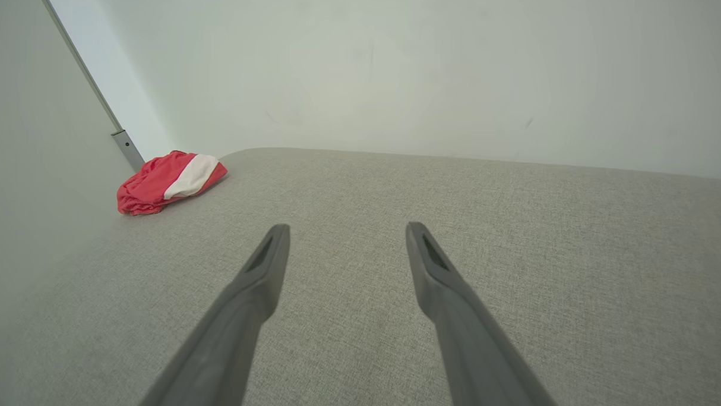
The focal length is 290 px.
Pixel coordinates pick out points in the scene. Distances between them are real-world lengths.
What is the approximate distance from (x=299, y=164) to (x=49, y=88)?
85.6 centimetres

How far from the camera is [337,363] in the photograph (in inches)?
6.92

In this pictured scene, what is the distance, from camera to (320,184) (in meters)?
0.380

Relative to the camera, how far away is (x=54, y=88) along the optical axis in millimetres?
775

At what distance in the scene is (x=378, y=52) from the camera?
53.7cm

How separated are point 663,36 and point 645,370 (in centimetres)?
42.8

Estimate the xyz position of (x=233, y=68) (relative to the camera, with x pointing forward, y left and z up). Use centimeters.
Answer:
(73.5, 31.7, 33.5)

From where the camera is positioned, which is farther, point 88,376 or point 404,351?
point 88,376

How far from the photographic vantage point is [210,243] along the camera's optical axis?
31.9 centimetres

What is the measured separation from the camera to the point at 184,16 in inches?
28.85

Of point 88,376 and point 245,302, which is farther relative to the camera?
point 88,376

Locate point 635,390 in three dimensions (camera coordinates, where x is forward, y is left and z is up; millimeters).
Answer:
(130, -137, -93)

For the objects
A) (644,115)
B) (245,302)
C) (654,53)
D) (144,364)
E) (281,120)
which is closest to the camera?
(245,302)

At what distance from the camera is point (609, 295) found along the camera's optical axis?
6.84 inches

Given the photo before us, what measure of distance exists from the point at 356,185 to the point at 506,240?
7.23 inches

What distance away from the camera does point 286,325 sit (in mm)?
206

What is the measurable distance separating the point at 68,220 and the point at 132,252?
771 millimetres

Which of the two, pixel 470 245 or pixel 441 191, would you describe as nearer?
pixel 470 245

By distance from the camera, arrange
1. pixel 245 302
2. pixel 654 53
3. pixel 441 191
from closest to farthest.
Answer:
pixel 245 302
pixel 441 191
pixel 654 53

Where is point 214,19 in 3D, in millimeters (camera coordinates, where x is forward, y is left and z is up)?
(692, 344, 431)

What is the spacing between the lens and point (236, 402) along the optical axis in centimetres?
6.0

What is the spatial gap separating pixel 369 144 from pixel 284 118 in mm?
242

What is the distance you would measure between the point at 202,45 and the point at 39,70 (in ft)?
1.530
